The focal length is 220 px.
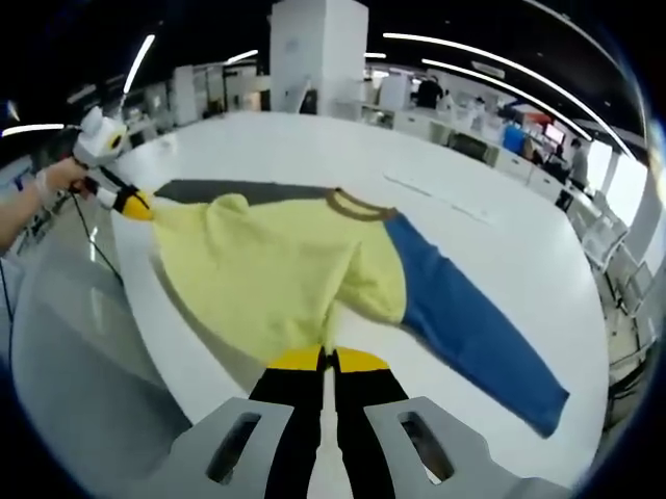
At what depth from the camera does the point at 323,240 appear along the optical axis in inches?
12.73

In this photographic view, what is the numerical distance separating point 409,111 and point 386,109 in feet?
0.86

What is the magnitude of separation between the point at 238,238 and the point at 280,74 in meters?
3.35

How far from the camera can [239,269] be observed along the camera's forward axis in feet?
0.79

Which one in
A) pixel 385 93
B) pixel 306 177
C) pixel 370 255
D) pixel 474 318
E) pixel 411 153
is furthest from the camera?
pixel 385 93

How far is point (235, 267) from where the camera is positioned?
9.58 inches

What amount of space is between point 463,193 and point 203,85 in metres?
6.73

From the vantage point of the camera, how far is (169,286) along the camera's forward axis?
0.24m

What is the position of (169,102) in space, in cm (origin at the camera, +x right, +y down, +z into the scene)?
(-413.2, -382.8, 357.0)

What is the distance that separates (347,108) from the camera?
2633mm

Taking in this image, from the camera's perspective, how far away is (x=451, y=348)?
0.20 m

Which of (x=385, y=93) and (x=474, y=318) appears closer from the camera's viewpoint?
(x=474, y=318)

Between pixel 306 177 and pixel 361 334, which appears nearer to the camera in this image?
pixel 361 334

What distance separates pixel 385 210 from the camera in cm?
38.6

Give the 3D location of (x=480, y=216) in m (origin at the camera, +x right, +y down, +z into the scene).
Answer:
(0.344, -0.077, 0.414)

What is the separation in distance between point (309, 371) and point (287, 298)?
0.12 m

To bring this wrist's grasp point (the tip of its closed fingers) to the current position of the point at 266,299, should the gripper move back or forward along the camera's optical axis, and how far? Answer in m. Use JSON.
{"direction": "forward", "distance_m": 0.076}

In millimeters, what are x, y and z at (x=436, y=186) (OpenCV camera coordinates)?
(275, -164, 503)

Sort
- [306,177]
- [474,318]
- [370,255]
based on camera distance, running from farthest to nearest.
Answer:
[306,177] → [370,255] → [474,318]

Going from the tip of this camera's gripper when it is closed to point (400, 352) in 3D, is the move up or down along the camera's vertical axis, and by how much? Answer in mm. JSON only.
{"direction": "down", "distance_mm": 51}

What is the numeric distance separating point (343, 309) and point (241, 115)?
1.68 metres

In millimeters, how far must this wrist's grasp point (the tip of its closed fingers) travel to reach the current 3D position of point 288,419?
79

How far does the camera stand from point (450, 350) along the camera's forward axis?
199 mm

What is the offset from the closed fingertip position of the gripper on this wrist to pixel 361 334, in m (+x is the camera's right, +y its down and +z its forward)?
(0.022, 0.032, 0.088)

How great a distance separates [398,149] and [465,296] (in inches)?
25.20

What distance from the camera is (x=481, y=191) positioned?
52.2 cm
